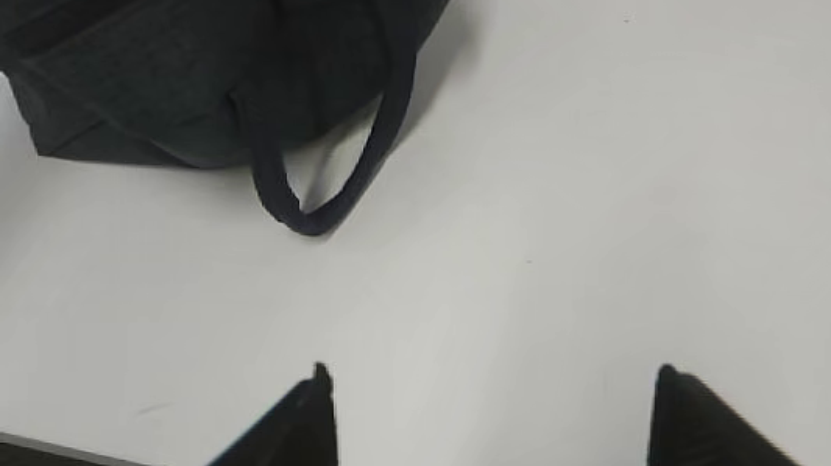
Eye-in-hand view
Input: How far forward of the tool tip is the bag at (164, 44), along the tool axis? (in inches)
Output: 9.1 in.
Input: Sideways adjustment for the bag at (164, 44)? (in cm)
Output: 13.1 cm to the left.
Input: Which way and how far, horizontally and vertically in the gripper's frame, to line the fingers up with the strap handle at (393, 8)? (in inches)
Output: 1.8 in to the left; 1.3 in up.
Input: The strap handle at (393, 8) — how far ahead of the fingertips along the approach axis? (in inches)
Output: 12.2 in.
